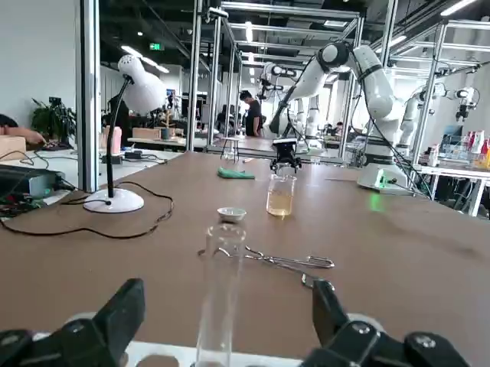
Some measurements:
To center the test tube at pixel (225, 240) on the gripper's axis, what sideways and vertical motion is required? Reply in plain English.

Adjust 0.1 inches left and 1.0 inches up.

